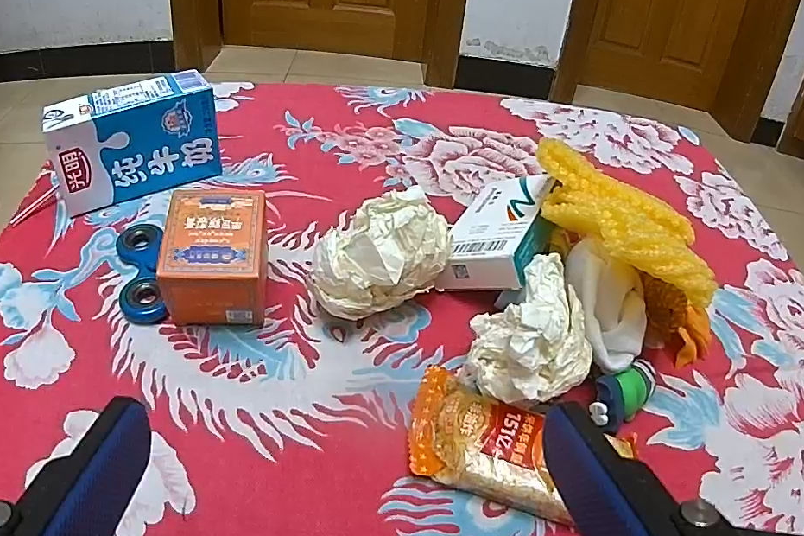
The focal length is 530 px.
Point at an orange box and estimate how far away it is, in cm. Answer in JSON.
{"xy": [212, 255], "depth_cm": 21.9}
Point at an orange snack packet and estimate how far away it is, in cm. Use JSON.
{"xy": [482, 449], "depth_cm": 18.6}
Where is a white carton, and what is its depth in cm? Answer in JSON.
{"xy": [493, 234], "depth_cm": 25.9}
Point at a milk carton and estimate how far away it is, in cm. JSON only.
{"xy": [136, 152], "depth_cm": 30.4}
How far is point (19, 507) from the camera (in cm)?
6.8
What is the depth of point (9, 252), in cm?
27.9
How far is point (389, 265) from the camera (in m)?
0.227
